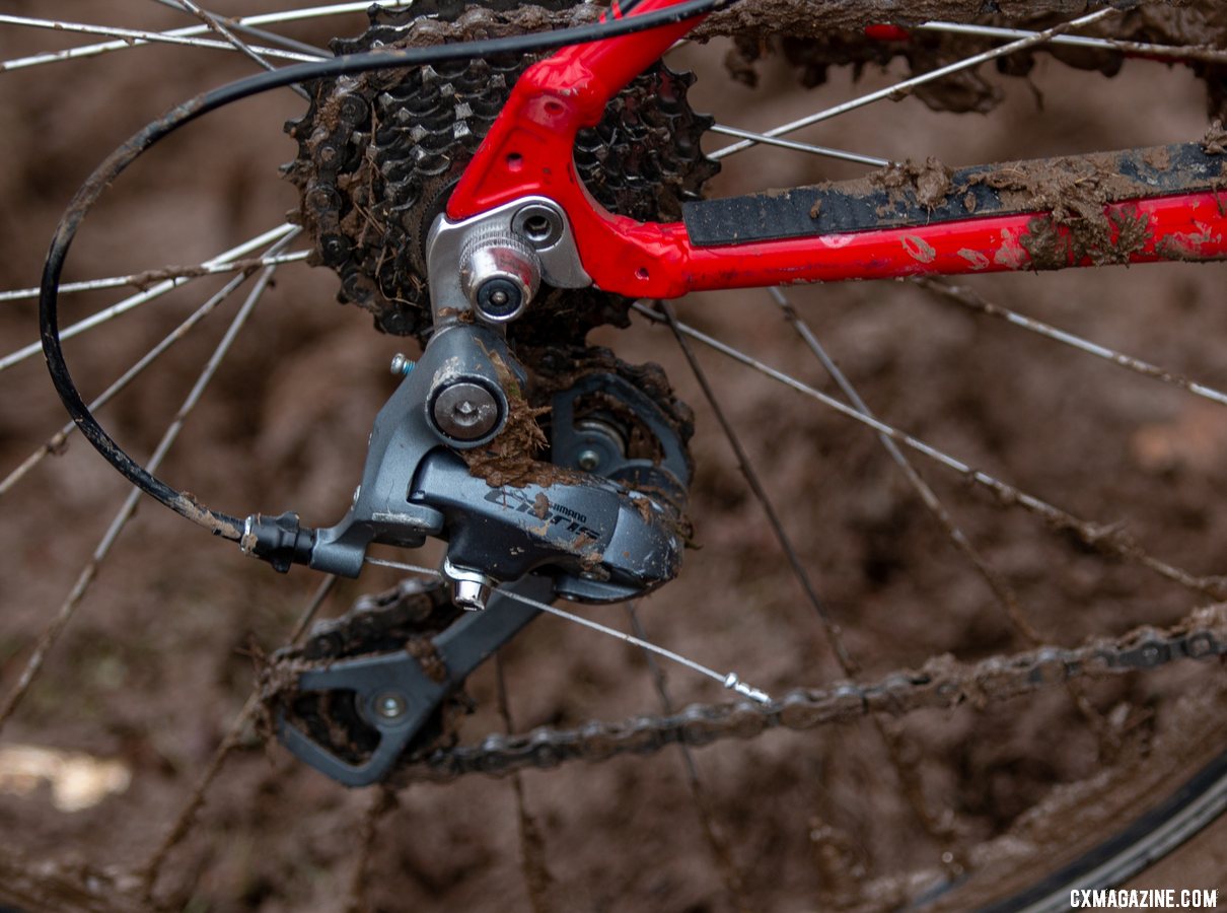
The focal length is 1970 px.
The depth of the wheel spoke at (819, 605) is 56.0 cm.
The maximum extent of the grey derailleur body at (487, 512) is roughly 12.9 cm.
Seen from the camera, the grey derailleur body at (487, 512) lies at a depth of 42.3 cm.
